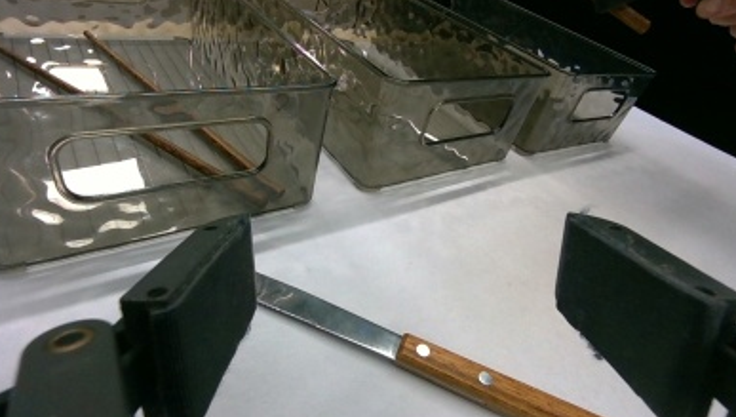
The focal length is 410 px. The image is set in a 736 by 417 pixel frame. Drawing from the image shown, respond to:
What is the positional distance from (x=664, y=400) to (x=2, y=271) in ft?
0.725

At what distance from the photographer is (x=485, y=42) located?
1.157 ft

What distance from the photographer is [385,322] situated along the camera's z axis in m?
0.190

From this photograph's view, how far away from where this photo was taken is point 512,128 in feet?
1.028

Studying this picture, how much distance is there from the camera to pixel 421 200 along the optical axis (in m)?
0.272

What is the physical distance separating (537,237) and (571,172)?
0.119 m

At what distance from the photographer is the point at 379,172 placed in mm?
258

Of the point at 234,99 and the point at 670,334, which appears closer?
the point at 670,334

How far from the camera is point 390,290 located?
0.674 feet

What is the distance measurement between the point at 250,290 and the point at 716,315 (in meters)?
0.087

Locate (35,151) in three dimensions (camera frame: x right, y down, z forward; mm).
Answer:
(-116, -20, 143)

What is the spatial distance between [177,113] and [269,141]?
45 millimetres

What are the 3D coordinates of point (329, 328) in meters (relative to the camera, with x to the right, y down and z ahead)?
(-0.016, 0.051, 0.177)

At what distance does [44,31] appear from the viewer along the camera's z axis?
333 mm

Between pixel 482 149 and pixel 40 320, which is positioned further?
pixel 482 149

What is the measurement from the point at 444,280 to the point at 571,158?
23.3 cm

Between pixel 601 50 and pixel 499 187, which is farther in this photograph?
pixel 601 50

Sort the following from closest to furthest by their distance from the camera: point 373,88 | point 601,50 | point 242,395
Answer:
point 242,395
point 373,88
point 601,50

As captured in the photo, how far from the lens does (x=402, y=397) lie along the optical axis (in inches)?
6.42

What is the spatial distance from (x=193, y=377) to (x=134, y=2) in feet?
1.284

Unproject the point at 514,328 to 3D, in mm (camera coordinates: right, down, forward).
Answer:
(73, 60, 204)

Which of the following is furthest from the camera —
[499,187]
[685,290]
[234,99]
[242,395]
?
[499,187]

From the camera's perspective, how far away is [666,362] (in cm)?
6.9
